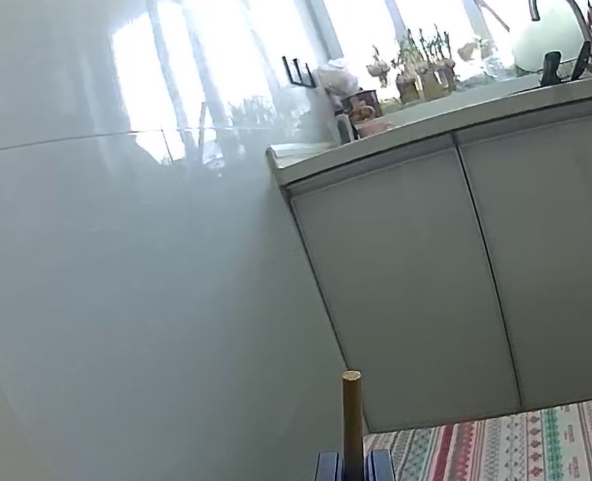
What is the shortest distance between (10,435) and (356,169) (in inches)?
34.59

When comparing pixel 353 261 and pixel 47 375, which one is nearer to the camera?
pixel 47 375

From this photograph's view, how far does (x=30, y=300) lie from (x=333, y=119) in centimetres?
122.1

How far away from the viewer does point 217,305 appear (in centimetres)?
81.3

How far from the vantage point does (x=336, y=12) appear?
5.579 ft

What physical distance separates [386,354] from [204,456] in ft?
1.899

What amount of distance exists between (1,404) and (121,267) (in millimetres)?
340

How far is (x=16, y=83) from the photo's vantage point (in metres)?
0.555

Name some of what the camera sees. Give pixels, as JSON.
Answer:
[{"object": "wooden chopstick", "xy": [352, 419]}]

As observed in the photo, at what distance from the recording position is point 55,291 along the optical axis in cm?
54.5

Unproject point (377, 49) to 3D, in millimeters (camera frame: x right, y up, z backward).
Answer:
(268, 696, -1629)

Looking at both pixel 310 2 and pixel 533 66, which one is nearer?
pixel 533 66

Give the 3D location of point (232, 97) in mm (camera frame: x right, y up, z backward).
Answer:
(-145, 322, -1045)

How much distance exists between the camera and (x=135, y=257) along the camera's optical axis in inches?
26.85

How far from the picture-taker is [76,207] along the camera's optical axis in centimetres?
61.0

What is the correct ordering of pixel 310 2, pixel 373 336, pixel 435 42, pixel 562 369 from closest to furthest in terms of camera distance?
pixel 562 369
pixel 373 336
pixel 435 42
pixel 310 2

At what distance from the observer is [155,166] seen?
77.3 centimetres

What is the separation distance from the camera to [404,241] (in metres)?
1.048
